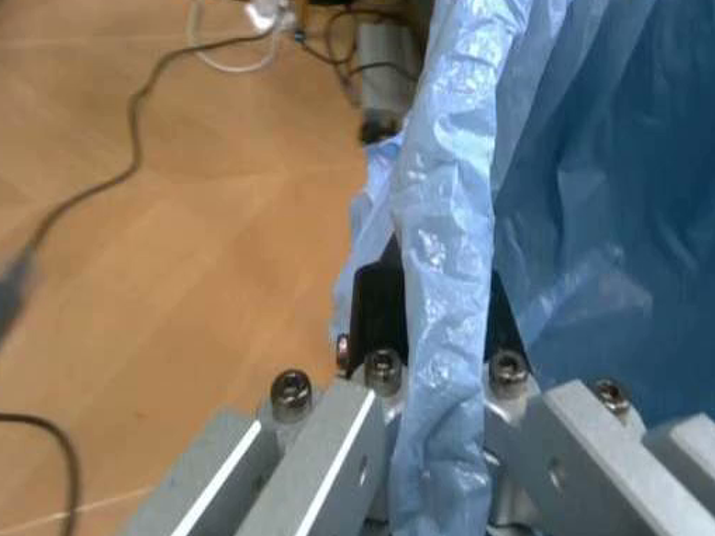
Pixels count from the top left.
Depth ordering question: the point at column 24, row 59 in front of the point at column 136, row 437 relative to the camera? Reply YES or NO. -> NO
Give the depth of the point at column 278, row 202 relative to the camera. -> Depth: 79.9 cm.
Checking: how far is the point at column 21, row 237 from the point at column 149, row 4? -> About 58.3 cm, straight-line.
Tell me which of the point at column 149, row 4 and the point at column 138, row 295 is more distant from the lens. -> That's the point at column 149, row 4.
What is the distance between the camera and the point at column 354, row 68? -> Estimated at 95.6 cm.
